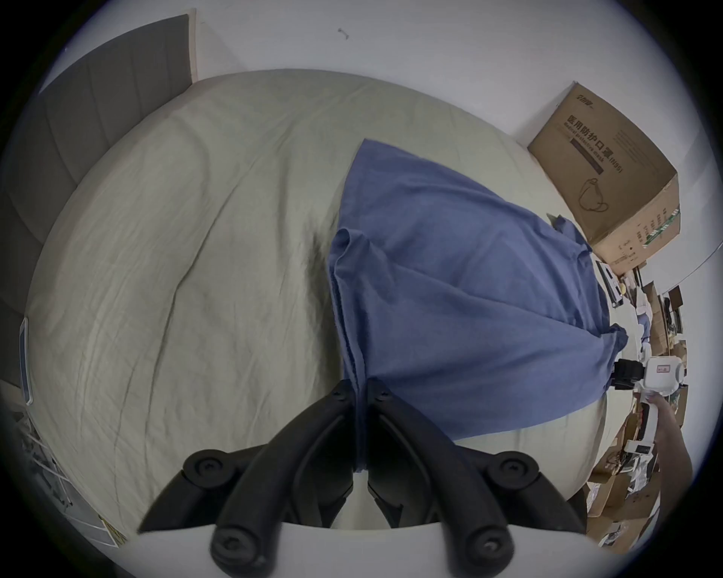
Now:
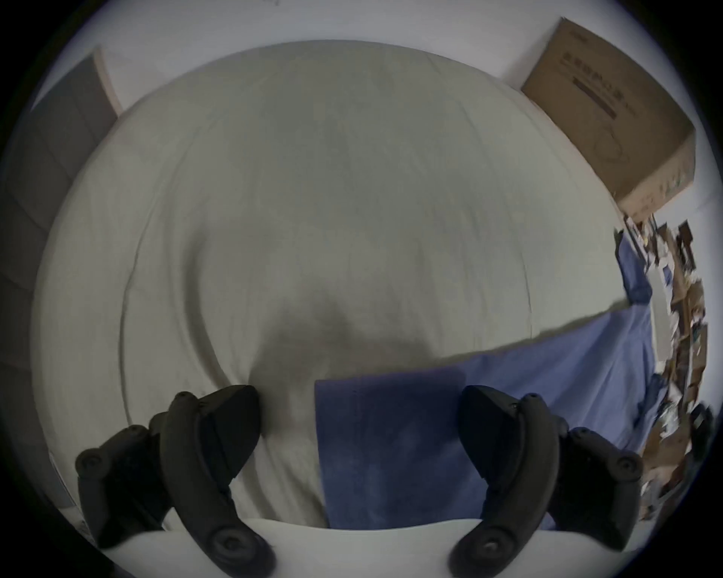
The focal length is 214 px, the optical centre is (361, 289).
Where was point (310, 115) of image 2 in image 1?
[364, 137]
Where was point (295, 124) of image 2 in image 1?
[356, 139]
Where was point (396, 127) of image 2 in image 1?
[407, 154]
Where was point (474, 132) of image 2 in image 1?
[454, 165]
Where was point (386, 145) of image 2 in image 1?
[399, 160]
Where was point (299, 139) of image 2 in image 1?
[358, 147]
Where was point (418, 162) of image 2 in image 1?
[412, 171]
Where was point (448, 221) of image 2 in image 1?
[420, 195]
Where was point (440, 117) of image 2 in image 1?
[435, 154]
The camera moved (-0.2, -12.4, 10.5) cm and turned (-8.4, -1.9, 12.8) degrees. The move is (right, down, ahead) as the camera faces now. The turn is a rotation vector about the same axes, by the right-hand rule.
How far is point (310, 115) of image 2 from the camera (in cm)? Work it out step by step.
In image 1: (364, 137)
Lens distortion: too large to triangulate
Depth by eye ≈ 13.0 cm
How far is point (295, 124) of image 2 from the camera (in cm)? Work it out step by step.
In image 1: (356, 139)
Lens distortion: too large to triangulate
Depth by eye ≈ 12.5 cm
